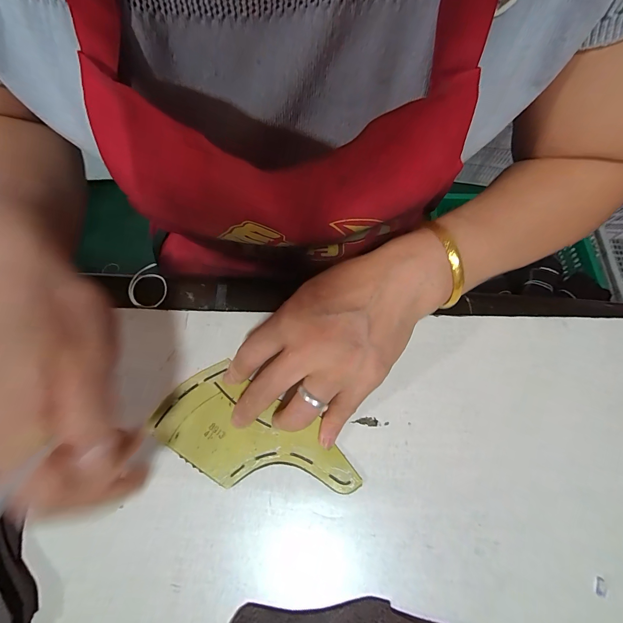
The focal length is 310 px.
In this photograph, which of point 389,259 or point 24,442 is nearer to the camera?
point 24,442

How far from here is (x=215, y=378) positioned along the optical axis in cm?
23.9

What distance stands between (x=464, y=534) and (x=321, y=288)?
19.6 centimetres

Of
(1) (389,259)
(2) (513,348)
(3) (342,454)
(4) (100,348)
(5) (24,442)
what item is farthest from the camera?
(2) (513,348)

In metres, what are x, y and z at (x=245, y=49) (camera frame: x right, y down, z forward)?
(-0.031, -0.123, 0.146)

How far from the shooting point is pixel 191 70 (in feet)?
0.49

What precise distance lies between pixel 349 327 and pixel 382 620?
184 millimetres

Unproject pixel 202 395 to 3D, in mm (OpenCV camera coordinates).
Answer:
(-83, 64, 235)

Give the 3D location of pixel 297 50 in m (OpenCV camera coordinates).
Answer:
(-0.007, -0.121, 0.143)

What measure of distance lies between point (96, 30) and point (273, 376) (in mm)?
185

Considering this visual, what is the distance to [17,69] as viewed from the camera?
0.569ft

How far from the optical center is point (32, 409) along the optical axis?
0.420 ft

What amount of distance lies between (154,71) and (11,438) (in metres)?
0.17

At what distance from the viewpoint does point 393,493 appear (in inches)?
8.67

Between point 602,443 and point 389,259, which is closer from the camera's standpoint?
point 389,259

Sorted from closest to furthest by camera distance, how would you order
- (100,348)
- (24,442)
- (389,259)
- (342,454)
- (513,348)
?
(24,442)
(100,348)
(389,259)
(342,454)
(513,348)

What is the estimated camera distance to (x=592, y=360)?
25.4 centimetres

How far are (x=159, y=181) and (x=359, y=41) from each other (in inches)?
4.89

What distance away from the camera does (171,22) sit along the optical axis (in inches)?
5.46

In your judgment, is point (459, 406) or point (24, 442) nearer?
point (24, 442)

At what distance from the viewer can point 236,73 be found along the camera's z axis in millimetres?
151

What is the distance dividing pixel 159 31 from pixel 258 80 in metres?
0.05

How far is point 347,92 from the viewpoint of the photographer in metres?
0.16
